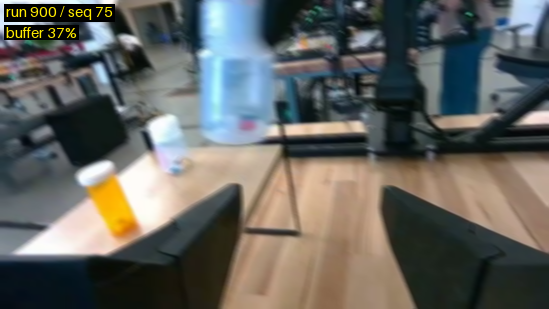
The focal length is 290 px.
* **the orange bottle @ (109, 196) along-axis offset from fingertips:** 11.4 cm
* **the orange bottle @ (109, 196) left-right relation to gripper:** left
